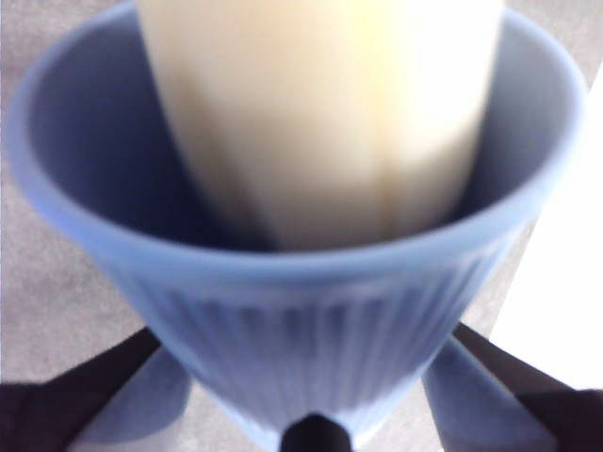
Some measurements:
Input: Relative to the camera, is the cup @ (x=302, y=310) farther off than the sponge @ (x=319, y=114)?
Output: no
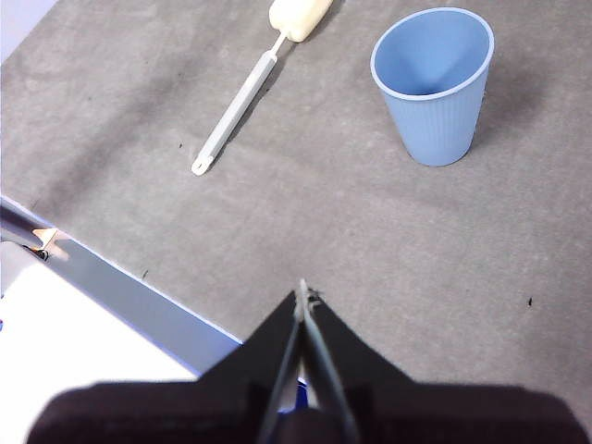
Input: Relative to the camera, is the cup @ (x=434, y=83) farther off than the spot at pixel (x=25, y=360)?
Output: no
